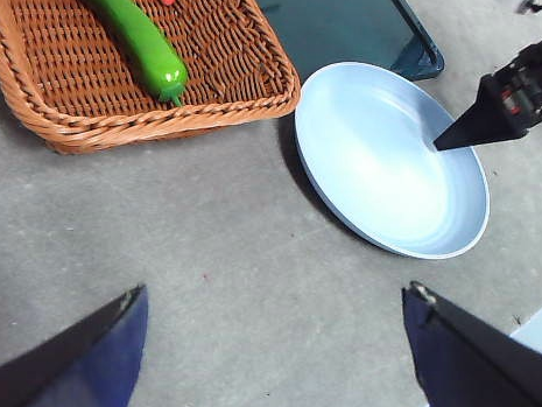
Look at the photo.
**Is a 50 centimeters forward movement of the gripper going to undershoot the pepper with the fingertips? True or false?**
false

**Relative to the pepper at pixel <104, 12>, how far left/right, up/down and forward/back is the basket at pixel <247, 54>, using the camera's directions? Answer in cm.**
right 10.0 centimeters, down 2.3 centimeters, forward 2.4 centimeters

